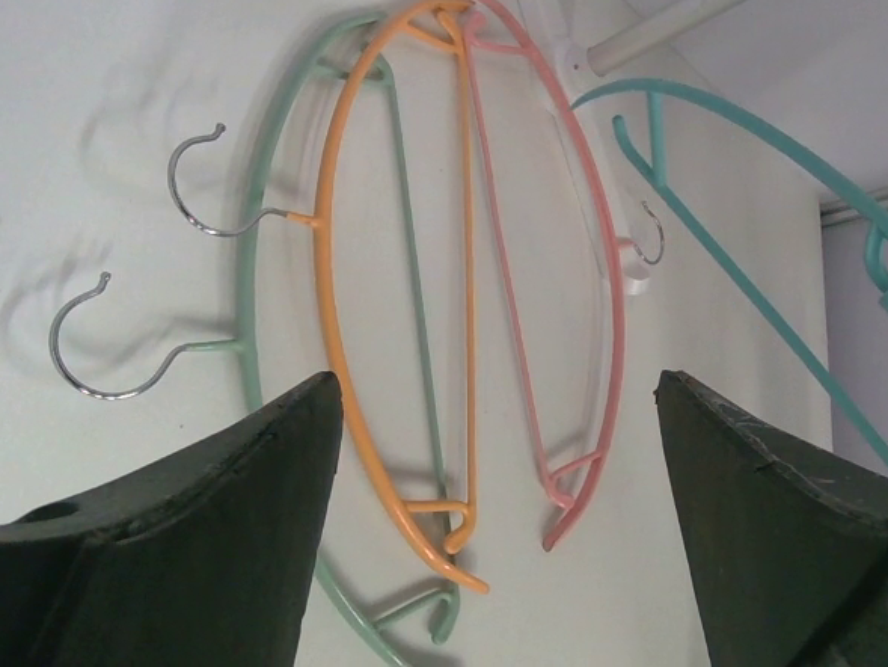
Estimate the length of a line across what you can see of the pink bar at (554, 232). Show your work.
Actual span ≈ 36.1 cm
Edges: (521, 26), (596, 486)
Span in pixels = sqrt((596 - 521)^2 + (486 - 26)^2) = 466 px
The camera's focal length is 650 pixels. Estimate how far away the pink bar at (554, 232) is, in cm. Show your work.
Depth = focal length * actual span / span in pixels = 650 * 36.1 / 466 = 50.4 cm
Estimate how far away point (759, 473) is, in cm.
9.0
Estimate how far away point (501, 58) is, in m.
0.502
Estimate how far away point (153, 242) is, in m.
0.305
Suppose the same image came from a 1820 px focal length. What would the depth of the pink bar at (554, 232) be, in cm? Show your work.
Depth = focal length * actual span / span in pixels = 1820 * 36.1 / 466 = 141.0 cm
